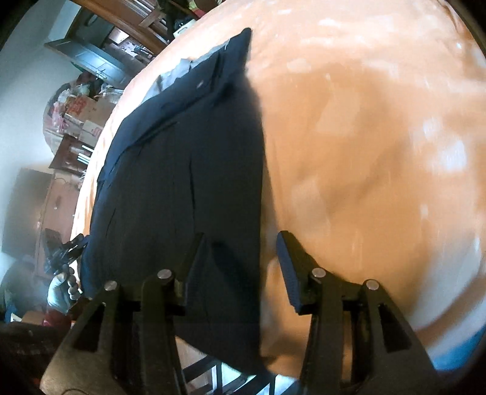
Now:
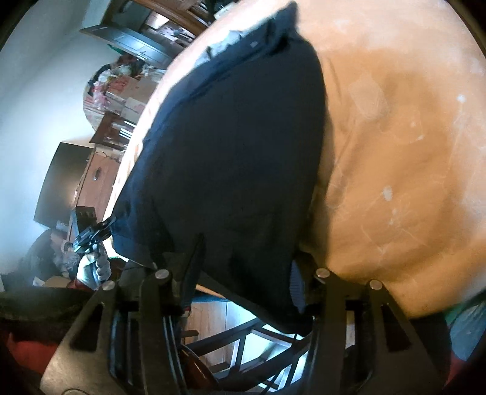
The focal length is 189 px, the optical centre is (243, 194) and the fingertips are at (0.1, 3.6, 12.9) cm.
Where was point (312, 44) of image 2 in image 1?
[257, 96]
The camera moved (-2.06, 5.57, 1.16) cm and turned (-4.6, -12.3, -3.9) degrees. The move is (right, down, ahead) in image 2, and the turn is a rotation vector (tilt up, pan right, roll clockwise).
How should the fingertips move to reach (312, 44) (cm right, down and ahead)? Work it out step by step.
In image 1: (257, 96)
Lens distortion: too large to triangulate
Depth by eye: about 15.3 cm
Right of the camera: about 7.9 cm
Down from the camera: about -17.1 cm
From the fingertips = (right, down, depth) - fingertips = (7.9, -17.1, 15.3) - (0.1, 3.6, 12.9) = (7.8, -20.7, 2.4) cm
Between the fingers? no
